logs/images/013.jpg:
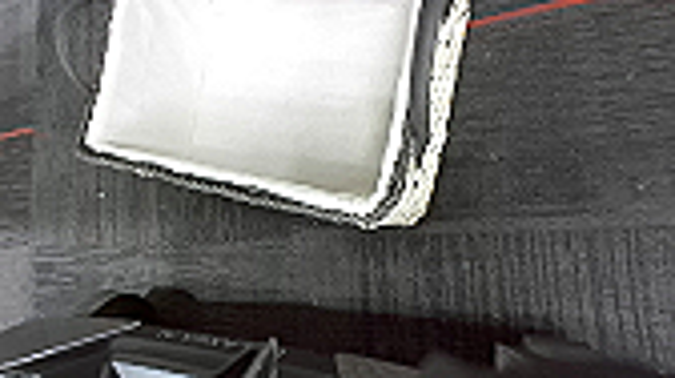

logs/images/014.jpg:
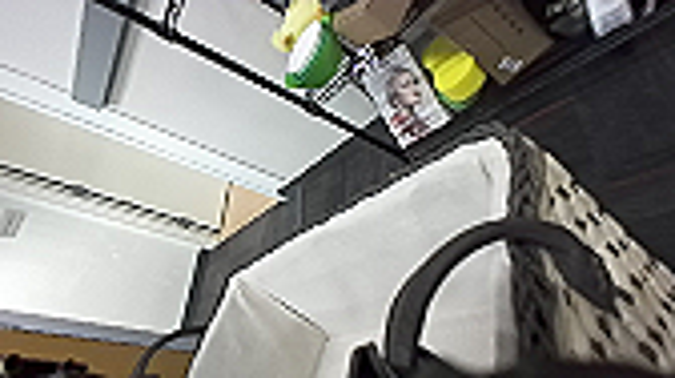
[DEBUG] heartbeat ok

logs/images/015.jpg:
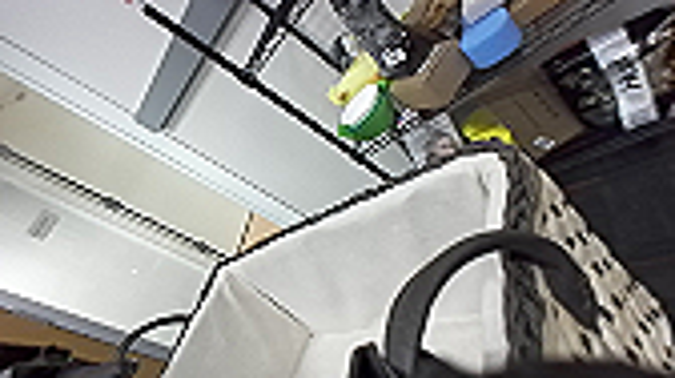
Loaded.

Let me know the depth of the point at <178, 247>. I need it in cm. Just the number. 287.1
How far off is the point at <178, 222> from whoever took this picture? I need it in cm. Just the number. 284.7
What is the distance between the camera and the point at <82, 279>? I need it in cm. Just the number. 246.0
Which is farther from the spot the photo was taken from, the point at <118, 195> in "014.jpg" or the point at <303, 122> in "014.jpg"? point at <118, 195> in "014.jpg"
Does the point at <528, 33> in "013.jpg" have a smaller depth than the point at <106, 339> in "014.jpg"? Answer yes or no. yes
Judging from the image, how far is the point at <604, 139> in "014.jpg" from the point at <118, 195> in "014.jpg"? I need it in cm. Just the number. 284.8
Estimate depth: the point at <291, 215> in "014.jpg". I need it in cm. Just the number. 222.9
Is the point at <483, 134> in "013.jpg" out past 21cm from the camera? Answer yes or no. yes
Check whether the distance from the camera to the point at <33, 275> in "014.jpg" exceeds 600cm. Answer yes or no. no
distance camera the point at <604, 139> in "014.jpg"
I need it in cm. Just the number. 88.3
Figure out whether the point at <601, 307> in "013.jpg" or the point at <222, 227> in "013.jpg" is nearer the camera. point at <601, 307> in "013.jpg"
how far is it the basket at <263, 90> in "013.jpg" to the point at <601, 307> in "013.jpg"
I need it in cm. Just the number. 47.4
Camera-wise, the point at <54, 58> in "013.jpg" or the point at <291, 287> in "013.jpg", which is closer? point at <291, 287> in "013.jpg"
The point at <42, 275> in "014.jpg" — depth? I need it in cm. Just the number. 232.7
